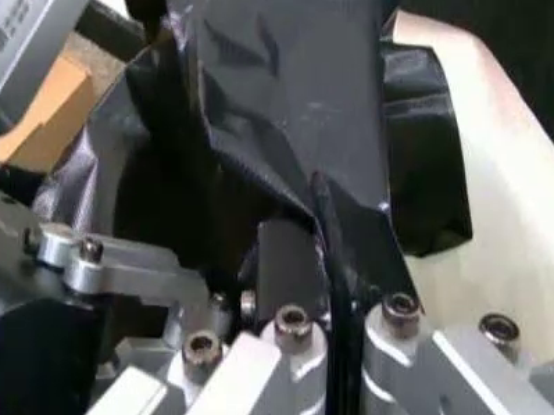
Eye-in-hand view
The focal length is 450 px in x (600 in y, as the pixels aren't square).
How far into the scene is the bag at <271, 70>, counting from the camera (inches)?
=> 5.3 in
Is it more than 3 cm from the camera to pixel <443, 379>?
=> Yes
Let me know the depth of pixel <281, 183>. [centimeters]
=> 12.3 cm
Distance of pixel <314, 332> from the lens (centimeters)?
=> 9.3 cm
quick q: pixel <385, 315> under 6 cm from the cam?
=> No
